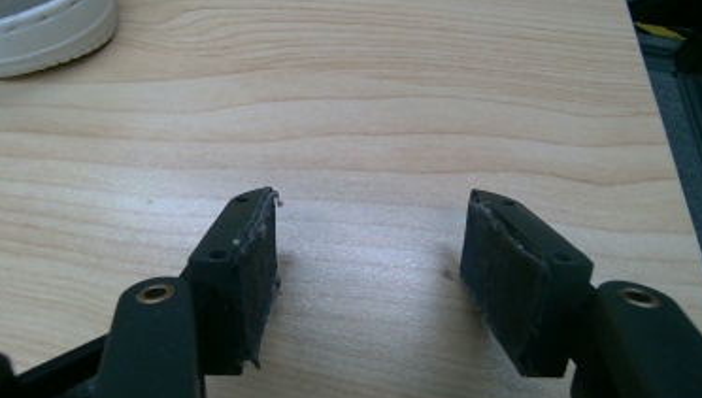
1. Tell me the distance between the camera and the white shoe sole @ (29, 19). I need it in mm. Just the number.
124
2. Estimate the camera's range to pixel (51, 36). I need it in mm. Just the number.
131
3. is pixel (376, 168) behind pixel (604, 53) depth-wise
no
